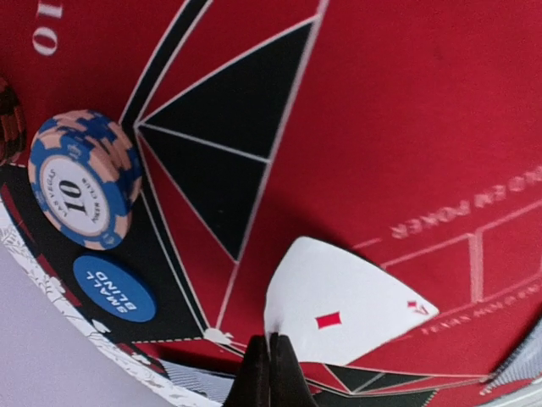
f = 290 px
Measured from the camera, the closer of the surface at x=47, y=153 and the surface at x=35, y=324 is the surface at x=47, y=153.
Measured from the camera, the closer of the surface at x=464, y=294 and the surface at x=372, y=119 is the surface at x=372, y=119.
Seen from the camera, the surface at x=168, y=22 lies at a depth of 6.1 cm.
